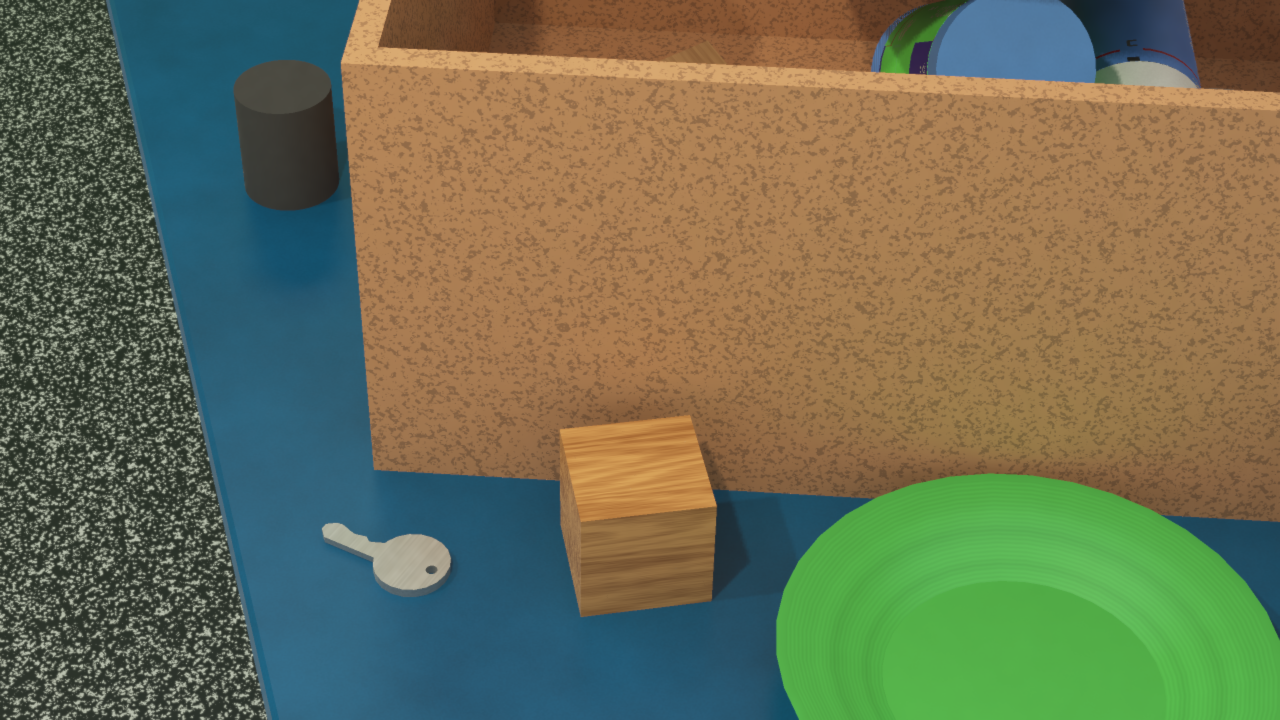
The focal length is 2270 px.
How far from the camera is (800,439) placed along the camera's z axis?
2.554 feet

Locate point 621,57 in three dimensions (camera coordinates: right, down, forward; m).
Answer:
(-0.008, -0.133, 0.999)

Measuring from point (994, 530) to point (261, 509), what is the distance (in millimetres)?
251

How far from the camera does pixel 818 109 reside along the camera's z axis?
0.69 metres

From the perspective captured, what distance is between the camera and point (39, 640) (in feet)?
5.52

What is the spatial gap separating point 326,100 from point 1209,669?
0.40 metres

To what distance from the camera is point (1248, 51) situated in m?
1.00

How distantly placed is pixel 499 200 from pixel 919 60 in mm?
186

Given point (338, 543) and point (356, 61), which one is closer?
point (356, 61)

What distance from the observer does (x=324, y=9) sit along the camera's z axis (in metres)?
1.03

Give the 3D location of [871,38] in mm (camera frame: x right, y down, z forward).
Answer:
(103, -143, 1011)

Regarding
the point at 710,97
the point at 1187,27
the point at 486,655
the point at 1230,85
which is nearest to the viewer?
the point at 710,97

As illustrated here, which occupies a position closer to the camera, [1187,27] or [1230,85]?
[1187,27]

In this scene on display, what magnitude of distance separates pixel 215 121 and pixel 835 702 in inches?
16.07

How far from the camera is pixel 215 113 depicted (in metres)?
0.97

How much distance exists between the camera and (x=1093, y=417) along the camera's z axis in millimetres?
763

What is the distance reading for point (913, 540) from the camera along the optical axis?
0.76m

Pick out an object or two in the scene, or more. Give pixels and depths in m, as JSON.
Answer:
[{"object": "key", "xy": [397, 560], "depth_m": 0.763}]
